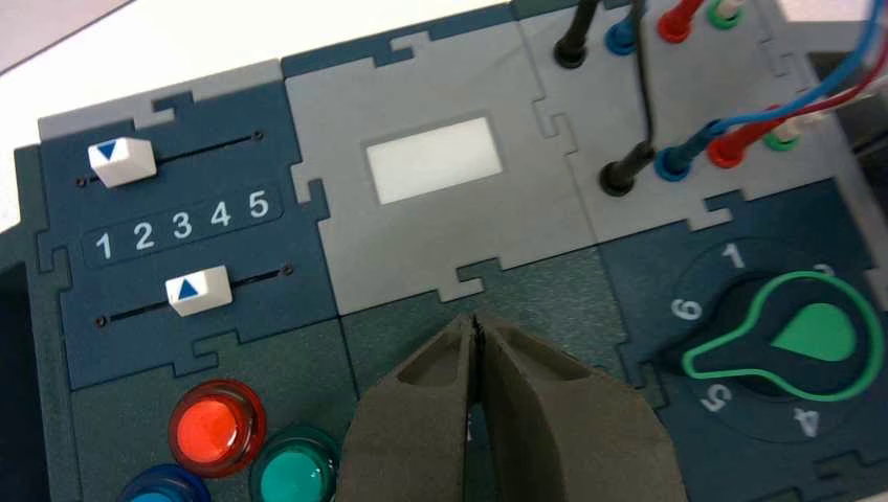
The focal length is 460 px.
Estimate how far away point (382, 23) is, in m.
0.189
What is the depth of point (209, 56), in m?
0.186
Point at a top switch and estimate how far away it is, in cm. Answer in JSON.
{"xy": [121, 157], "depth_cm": 16.1}
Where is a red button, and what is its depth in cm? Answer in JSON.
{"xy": [217, 423], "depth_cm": 15.0}
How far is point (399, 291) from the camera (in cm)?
16.7
